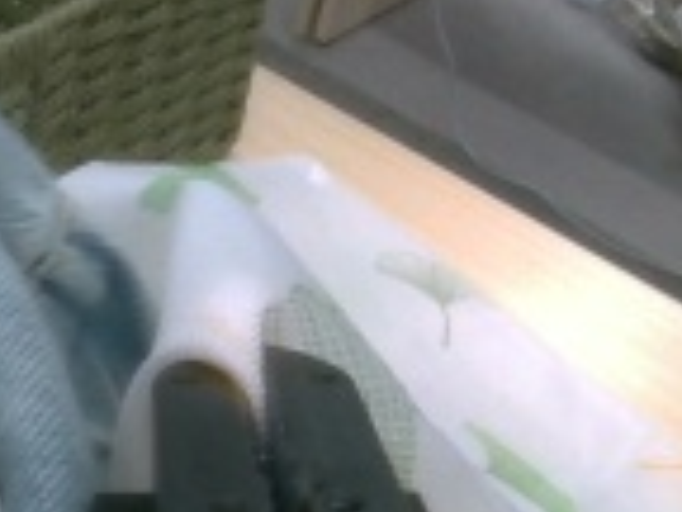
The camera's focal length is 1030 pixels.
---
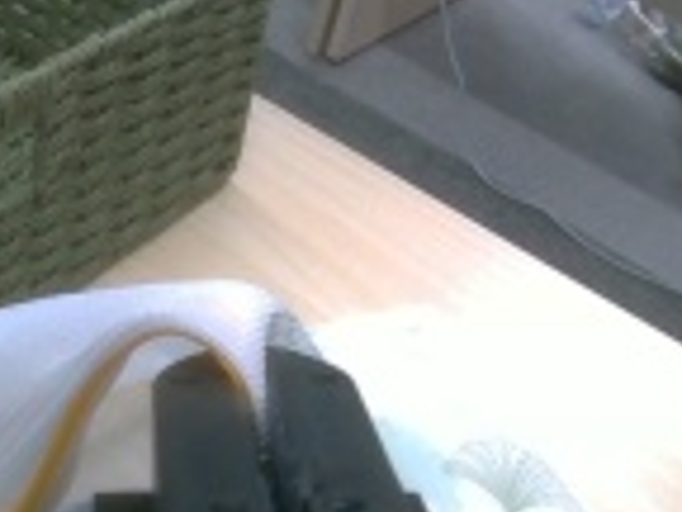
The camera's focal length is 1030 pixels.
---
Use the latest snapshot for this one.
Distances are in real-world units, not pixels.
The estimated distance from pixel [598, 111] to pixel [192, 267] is 6 ft.
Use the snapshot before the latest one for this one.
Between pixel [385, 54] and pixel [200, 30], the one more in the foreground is pixel [200, 30].
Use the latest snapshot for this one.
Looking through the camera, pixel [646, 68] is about 7 ft away.
